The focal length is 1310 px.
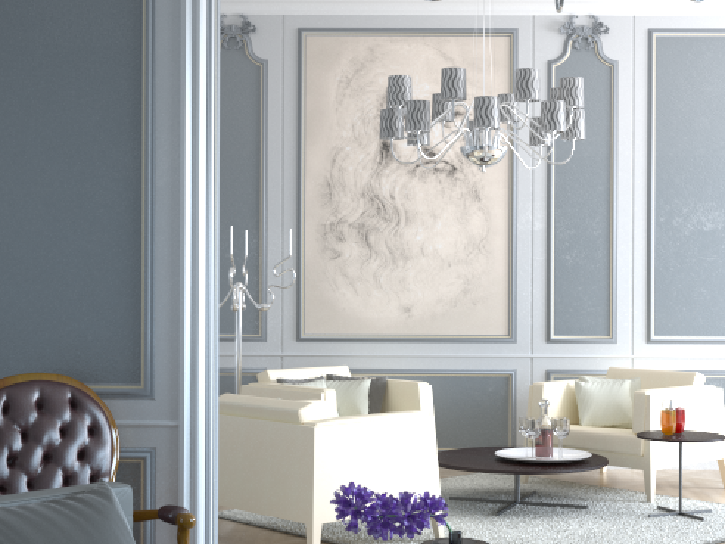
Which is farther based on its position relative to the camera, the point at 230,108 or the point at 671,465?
the point at 230,108

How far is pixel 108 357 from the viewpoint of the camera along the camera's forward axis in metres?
4.08

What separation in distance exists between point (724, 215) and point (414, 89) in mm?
1961

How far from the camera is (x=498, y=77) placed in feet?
25.1

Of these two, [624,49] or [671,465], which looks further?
[624,49]

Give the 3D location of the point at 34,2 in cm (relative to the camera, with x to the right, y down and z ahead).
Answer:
(-101, -84, 410)

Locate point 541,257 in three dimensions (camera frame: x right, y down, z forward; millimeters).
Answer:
(1052, -87, 7638)

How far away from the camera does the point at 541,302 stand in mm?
7637

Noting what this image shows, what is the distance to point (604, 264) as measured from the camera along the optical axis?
7.62m

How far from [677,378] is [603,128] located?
1577mm

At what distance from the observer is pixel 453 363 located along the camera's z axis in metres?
7.66

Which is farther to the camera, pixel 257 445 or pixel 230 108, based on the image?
pixel 230 108

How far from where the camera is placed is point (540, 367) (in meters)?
7.64

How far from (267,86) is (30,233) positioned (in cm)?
379

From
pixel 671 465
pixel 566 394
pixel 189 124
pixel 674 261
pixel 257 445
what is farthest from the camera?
pixel 674 261

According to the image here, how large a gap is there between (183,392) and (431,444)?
1684 millimetres

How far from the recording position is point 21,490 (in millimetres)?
3732

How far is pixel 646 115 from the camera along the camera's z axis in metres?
7.61

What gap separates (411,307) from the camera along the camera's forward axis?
7.68m

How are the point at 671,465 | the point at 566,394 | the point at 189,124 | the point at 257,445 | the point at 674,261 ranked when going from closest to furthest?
the point at 189,124 → the point at 257,445 → the point at 671,465 → the point at 566,394 → the point at 674,261

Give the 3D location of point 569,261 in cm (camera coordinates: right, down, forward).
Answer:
(122, -6, 763)

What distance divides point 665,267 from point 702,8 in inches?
60.3

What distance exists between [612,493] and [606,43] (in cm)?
265
